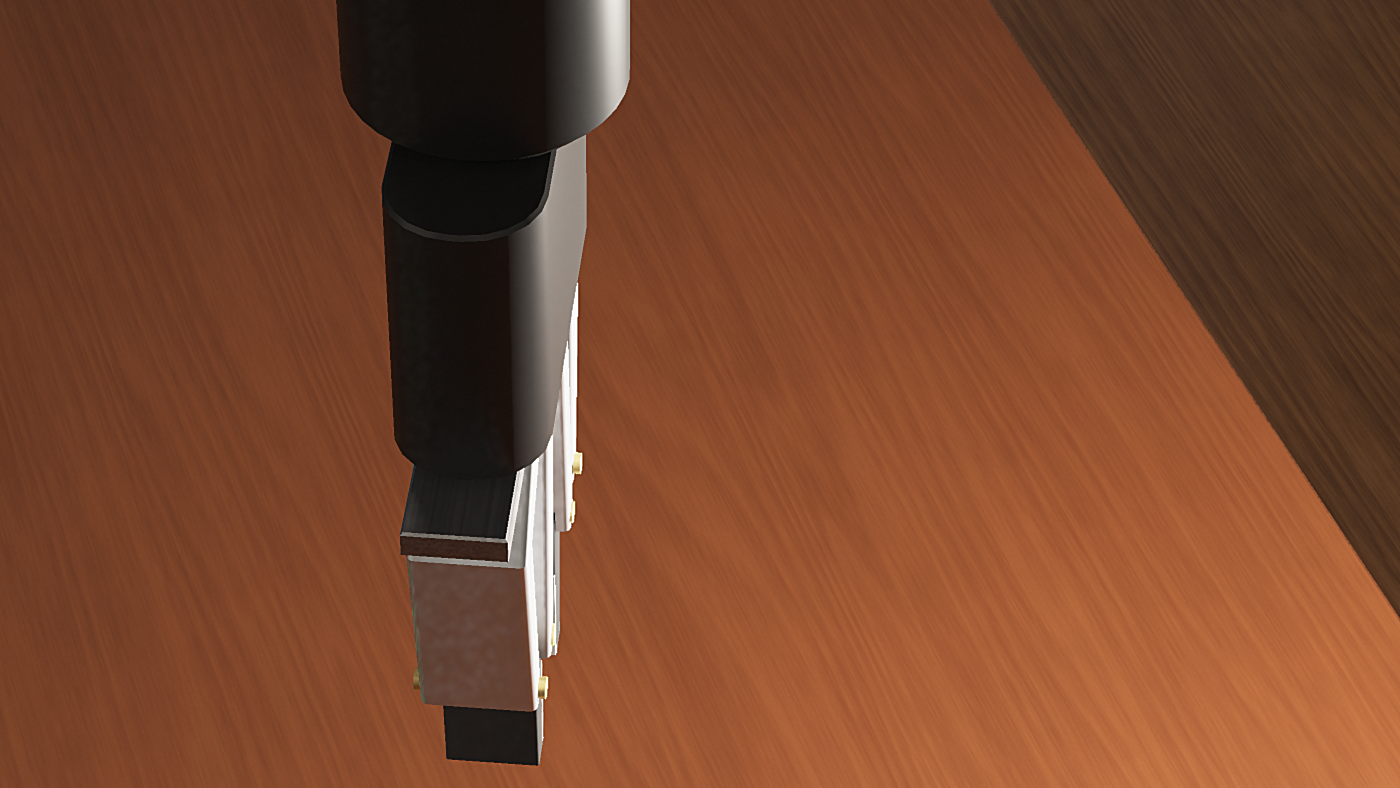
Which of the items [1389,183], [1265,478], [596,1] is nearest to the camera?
[596,1]

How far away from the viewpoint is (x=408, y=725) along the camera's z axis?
1.369 metres

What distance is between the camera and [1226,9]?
2.908 m

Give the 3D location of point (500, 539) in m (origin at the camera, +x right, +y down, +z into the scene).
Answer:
(-0.037, 0.027, 0.758)

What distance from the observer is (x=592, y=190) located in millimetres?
1582

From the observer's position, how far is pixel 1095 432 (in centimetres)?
148.1

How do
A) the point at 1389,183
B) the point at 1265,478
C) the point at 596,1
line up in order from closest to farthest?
the point at 596,1 < the point at 1265,478 < the point at 1389,183

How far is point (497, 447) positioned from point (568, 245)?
46 millimetres

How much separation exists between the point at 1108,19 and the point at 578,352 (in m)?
1.448

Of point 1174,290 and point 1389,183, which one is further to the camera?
point 1389,183

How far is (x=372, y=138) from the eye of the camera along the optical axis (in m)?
1.604

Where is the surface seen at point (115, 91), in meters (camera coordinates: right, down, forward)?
(-0.232, -0.120, 1.625)

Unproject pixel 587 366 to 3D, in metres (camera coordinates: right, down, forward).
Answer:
(-0.041, -0.010, 1.505)

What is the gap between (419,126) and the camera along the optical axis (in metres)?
0.738

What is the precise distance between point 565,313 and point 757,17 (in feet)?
2.918

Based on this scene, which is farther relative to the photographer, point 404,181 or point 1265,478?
point 1265,478

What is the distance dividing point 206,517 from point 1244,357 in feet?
4.257

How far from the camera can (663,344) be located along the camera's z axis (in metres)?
1.515

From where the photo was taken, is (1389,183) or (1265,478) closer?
(1265,478)

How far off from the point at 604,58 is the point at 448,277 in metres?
0.049

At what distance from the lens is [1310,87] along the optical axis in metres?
2.841

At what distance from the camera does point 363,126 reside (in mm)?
1610

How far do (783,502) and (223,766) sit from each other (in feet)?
0.748
